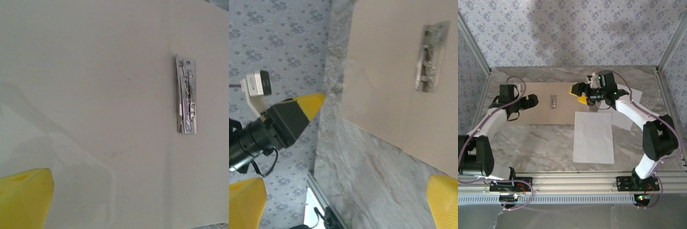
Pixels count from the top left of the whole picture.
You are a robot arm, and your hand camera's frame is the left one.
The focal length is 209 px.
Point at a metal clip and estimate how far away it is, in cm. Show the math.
Pixel: (187, 101)
Opposite edges: (185, 57), (187, 133)
Span in pixels = sqrt((187 - 185)**2 + (133 - 57)**2) = 76 px
Actual span ~ 10.1 cm
Distance = focal length * actual span / span in pixels = 209 * 10.1 / 76 = 27.8 cm
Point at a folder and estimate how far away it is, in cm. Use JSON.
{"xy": [75, 80], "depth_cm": 21.6}
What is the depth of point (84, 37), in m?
0.230
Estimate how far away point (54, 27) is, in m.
0.218
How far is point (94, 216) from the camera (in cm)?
19.6
